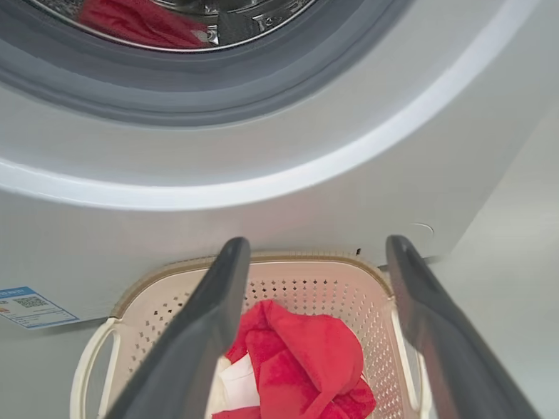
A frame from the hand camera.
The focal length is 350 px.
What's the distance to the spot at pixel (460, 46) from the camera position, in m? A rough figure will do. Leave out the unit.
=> 0.23
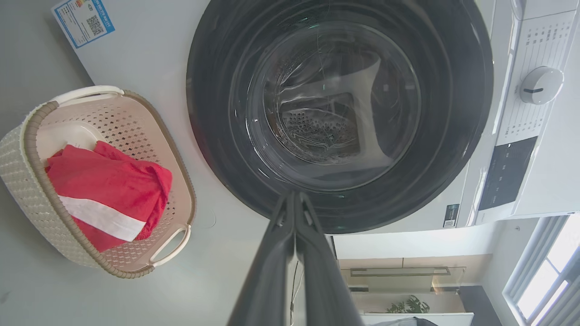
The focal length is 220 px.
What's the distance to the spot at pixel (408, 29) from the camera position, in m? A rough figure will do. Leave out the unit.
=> 0.28
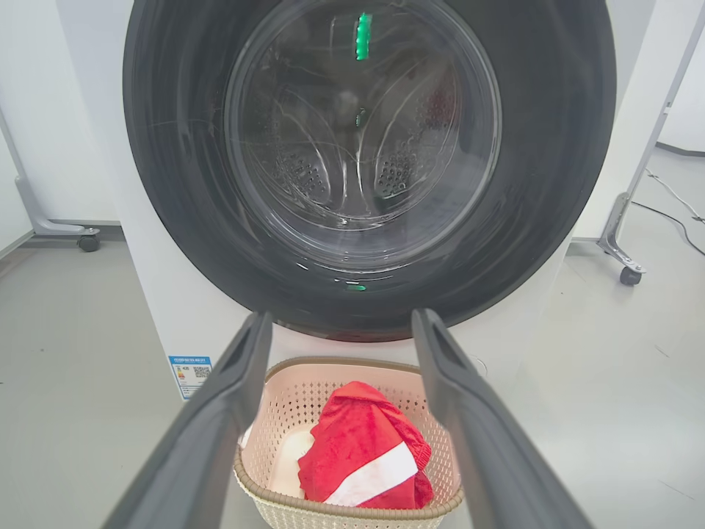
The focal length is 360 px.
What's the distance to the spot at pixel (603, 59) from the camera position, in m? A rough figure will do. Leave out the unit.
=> 0.30
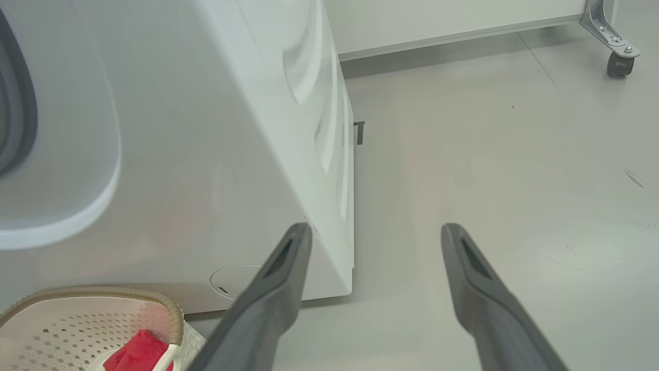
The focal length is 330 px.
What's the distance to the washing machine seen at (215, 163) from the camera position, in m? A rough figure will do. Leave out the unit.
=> 0.26
